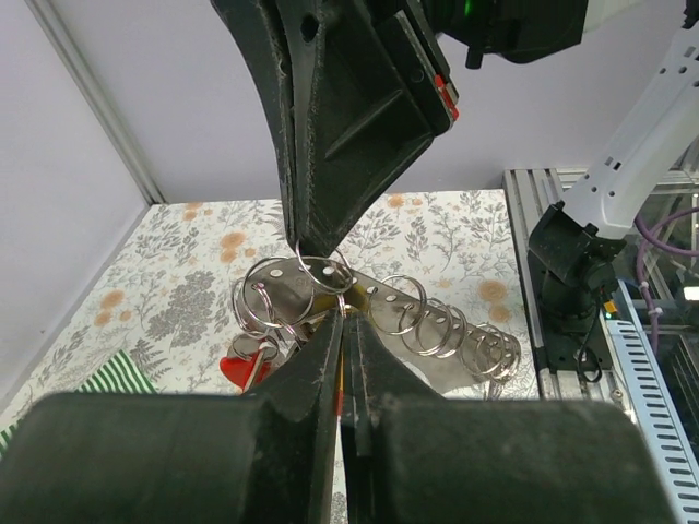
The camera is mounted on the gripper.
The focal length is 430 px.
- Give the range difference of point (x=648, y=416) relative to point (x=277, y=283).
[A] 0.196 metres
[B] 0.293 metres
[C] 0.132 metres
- [B] 0.293 metres
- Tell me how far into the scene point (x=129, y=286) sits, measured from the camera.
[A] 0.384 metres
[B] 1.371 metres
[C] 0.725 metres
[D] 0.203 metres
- [C] 0.725 metres
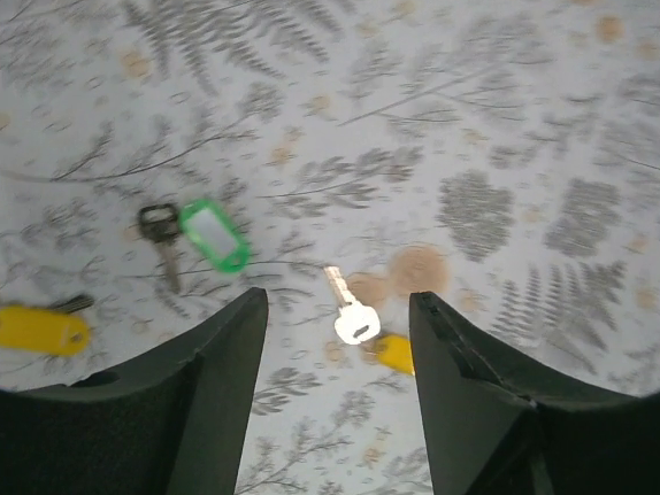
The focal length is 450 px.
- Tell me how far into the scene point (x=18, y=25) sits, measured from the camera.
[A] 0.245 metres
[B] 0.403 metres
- [A] 0.245 metres
